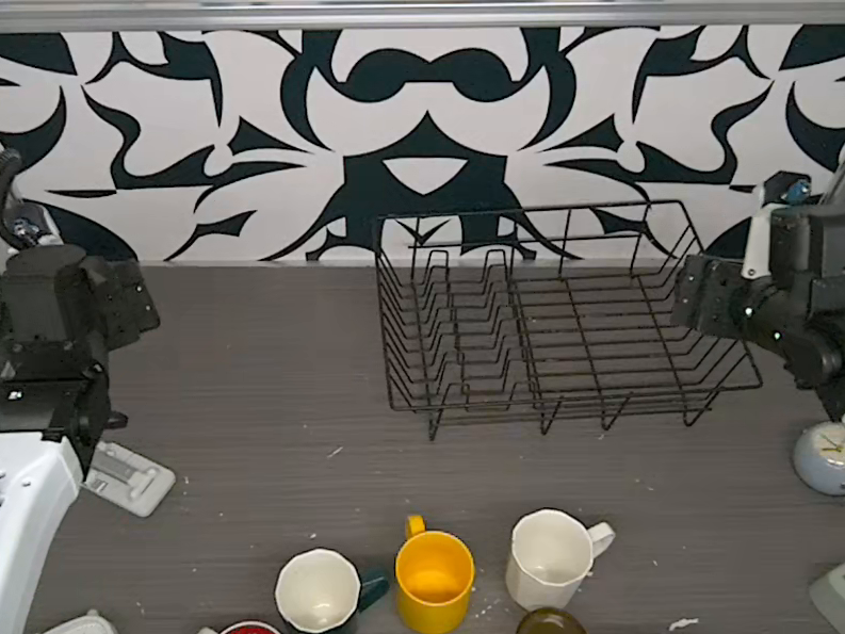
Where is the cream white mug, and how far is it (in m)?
(551, 552), 0.888 m
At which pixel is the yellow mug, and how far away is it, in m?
(434, 574), 0.902 m
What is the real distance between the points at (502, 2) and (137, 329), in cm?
61.1
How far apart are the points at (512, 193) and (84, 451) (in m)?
0.786
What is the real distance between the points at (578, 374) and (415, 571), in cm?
36.3
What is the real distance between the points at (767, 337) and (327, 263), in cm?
76.6
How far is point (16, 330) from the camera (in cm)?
59.2
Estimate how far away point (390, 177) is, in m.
1.167
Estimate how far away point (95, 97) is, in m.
1.057
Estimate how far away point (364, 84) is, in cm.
105.3
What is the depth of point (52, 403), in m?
0.563
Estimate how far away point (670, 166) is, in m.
1.162
